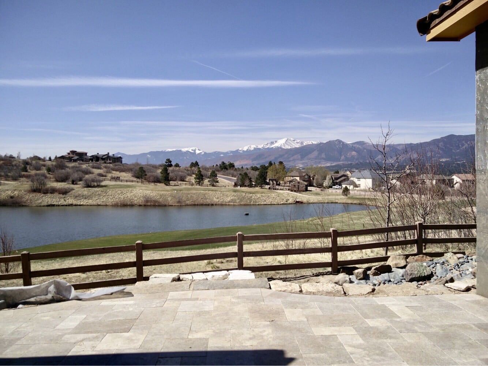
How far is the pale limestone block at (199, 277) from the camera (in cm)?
771.9
